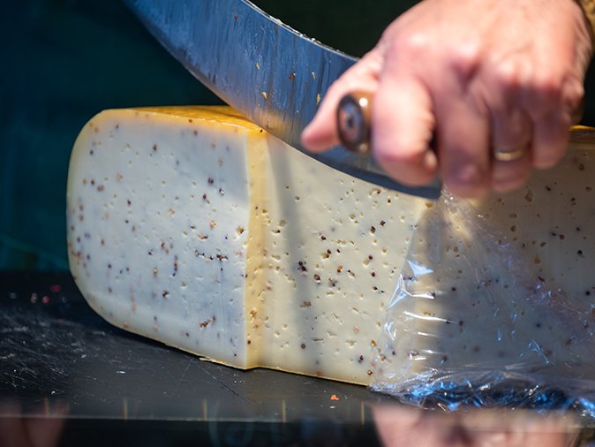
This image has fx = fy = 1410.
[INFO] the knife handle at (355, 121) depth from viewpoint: 62 centimeters
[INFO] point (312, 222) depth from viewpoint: 81 centimeters
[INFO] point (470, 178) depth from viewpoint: 63 centimeters
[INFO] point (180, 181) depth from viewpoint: 85 centimeters
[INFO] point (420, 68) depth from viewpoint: 62 centimeters
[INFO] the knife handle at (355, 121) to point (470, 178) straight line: 6 centimeters
